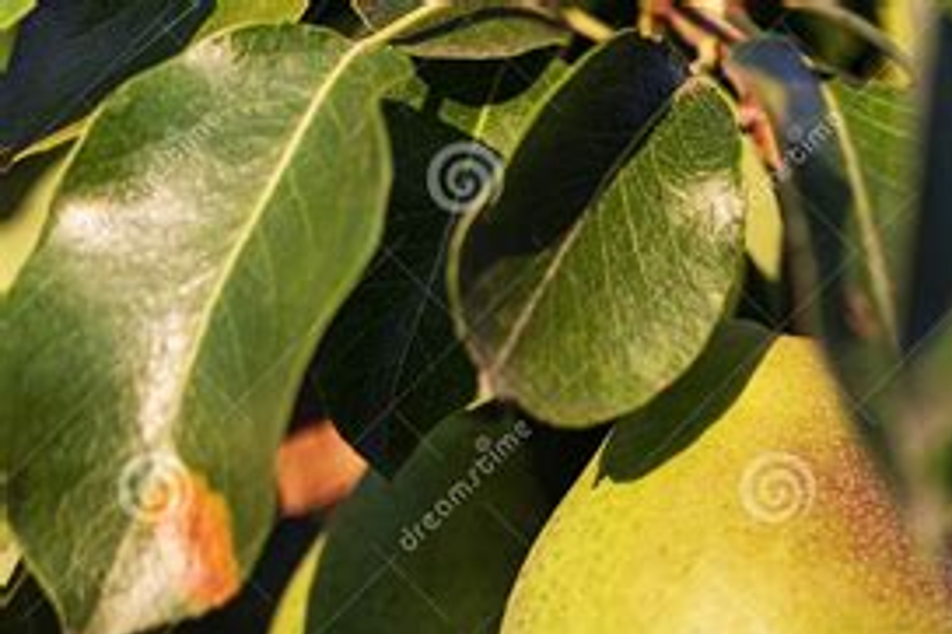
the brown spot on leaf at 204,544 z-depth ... 53.8 centimetres.
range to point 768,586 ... 56.6 centimetres.
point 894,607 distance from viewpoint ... 57.0 centimetres.
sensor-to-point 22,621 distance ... 63.1 centimetres.
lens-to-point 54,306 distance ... 55.2 centimetres.
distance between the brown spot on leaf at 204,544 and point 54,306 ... 4.2 centimetres.
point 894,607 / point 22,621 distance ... 14.8 centimetres.
